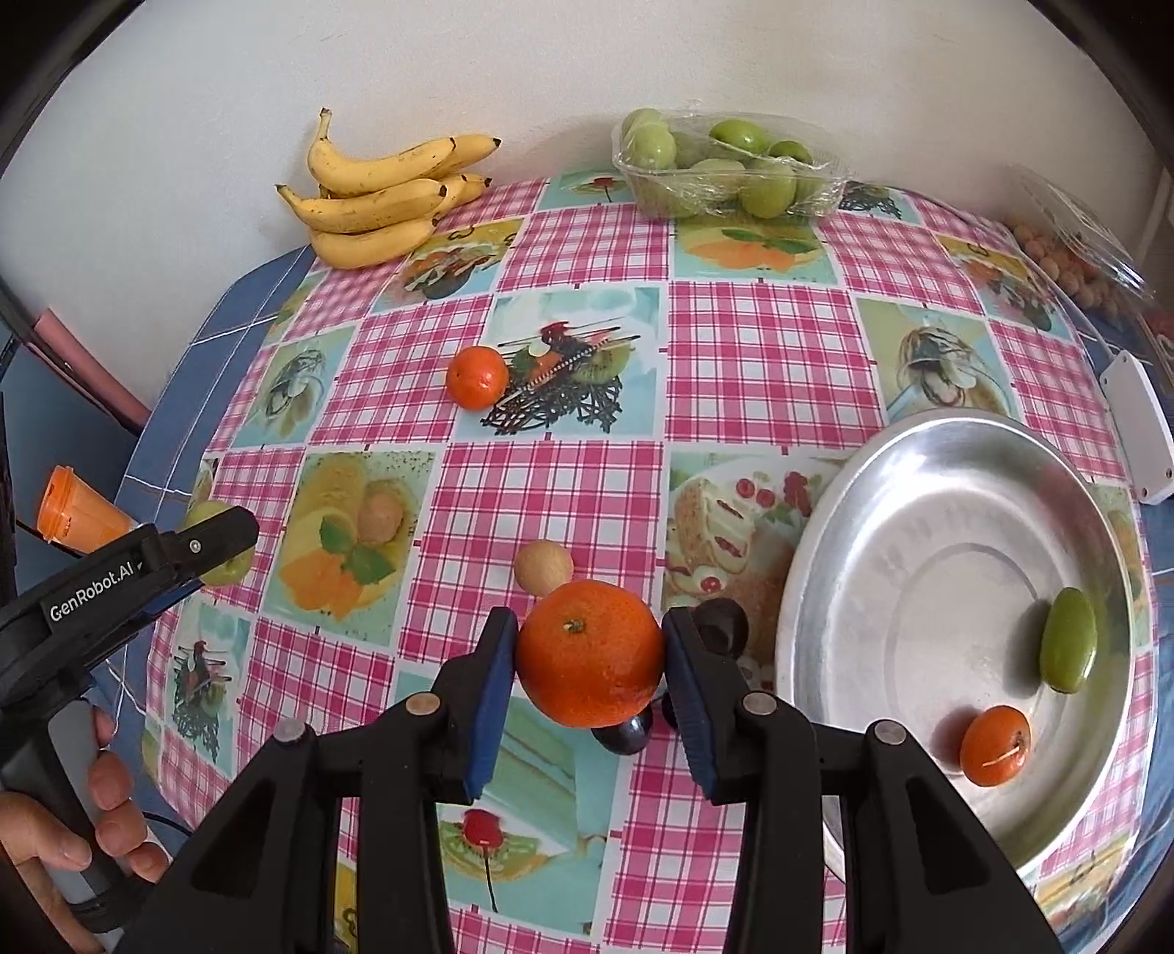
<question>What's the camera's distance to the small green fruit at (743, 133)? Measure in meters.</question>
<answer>Approximately 0.252 m</answer>
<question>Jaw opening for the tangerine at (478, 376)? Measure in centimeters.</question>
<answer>Approximately 3.7 cm</answer>
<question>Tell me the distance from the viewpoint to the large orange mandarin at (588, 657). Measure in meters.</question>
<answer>Approximately 0.104 m</answer>
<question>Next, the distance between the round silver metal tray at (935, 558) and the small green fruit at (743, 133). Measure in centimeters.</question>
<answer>Approximately 33.5 cm</answer>
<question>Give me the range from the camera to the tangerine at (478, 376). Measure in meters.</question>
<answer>Approximately 0.236 m</answer>
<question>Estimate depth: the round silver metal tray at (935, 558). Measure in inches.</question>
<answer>Approximately 6.7 in</answer>
